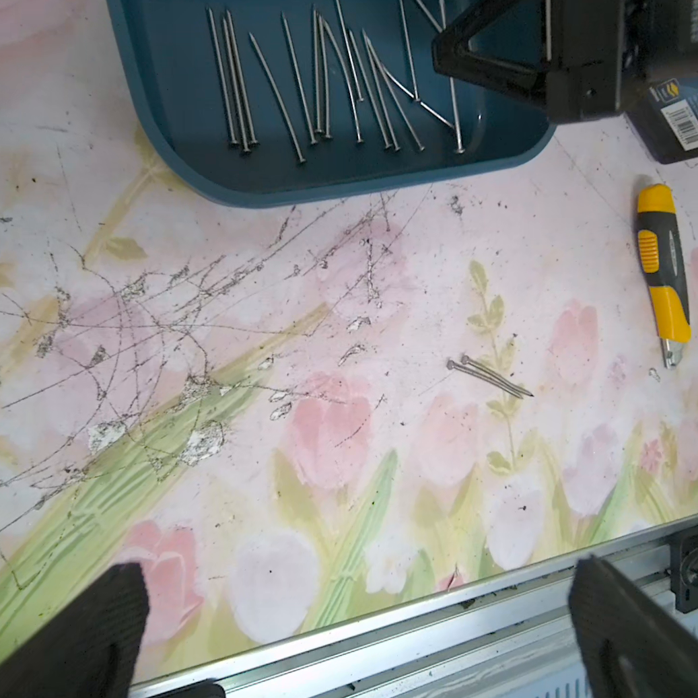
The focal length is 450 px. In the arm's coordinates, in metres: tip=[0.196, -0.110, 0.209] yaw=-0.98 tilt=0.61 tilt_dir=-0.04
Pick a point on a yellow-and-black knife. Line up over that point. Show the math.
Yellow-and-black knife: pixel (656, 211)
Going straight down, the gripper lands at: (236, 423)
Offset right in the image ≈ 0.340 m
Offset up in the image ≈ 0.146 m
Image right, in the arm's axes = (cos(yaw), sin(yaw)) = (cos(-0.98), sin(-0.98)) = (0.557, -0.830)
Image up, in the arm's axes = (-sin(yaw), cos(yaw)) = (0.830, 0.557)
Move = offset right × image right + offset up × image up = 0.340 × (0.557, -0.830) + 0.146 × (0.830, 0.557) = (0.311, -0.201) m
Target = tip + move = (0.196, -0.110) + (0.311, -0.201) = (0.507, -0.311) m
Distance to move = √(0.311² + (-0.201)²) = 0.370 m
Already lined up (within 0.02 m)? 0.370 ≥ 0.02, so no
